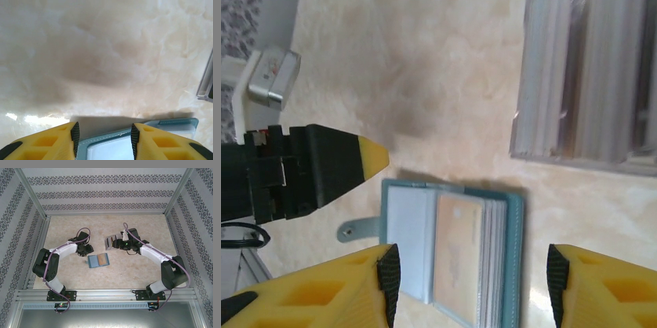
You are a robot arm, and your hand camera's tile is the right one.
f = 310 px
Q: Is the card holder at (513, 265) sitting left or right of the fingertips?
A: right
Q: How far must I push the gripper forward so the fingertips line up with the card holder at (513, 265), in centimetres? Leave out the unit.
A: 8.6
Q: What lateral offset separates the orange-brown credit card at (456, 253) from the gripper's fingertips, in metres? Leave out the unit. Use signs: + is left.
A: 0.012
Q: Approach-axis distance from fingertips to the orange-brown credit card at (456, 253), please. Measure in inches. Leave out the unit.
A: 4.2
